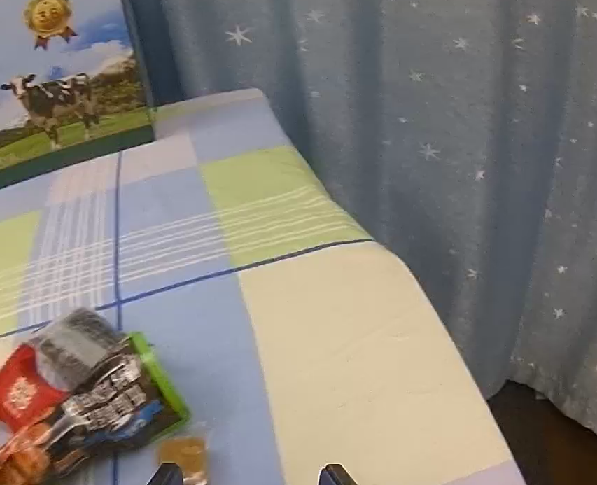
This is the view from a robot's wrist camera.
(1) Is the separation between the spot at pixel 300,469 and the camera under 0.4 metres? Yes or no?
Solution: yes
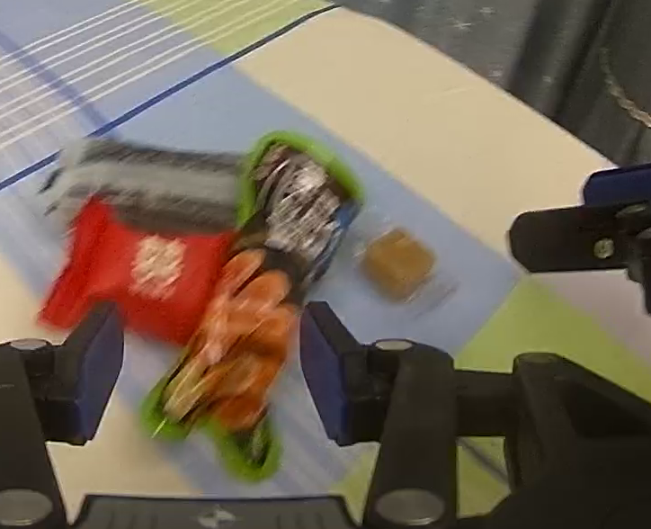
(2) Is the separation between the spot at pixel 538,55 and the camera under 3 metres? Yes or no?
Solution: yes
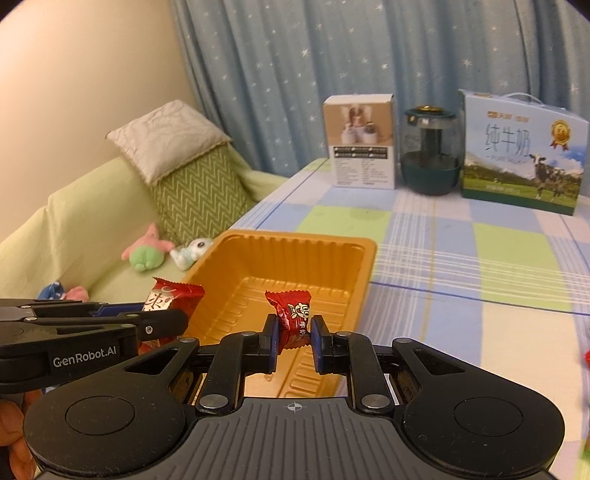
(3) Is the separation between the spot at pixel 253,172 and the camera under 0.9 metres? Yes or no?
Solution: no
